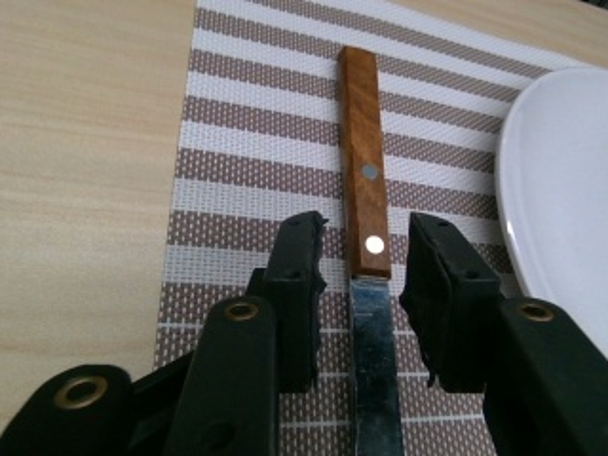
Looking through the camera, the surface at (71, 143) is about 12.8 cm away.
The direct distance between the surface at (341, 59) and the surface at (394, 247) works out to 8.1 cm.
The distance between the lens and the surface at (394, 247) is 14.1 cm.
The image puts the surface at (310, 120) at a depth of 15.7 cm.
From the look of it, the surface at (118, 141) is 13.2 cm from the camera.
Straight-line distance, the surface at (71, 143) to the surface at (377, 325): 10.7 cm.
